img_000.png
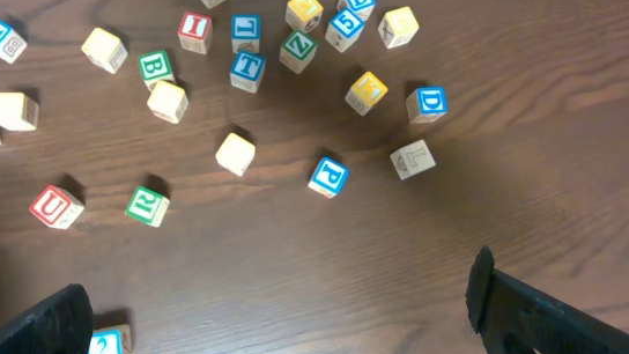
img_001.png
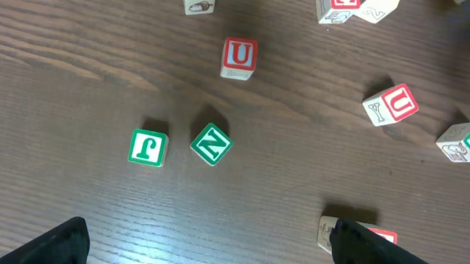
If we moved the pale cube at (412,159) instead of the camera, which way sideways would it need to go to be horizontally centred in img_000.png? Left.
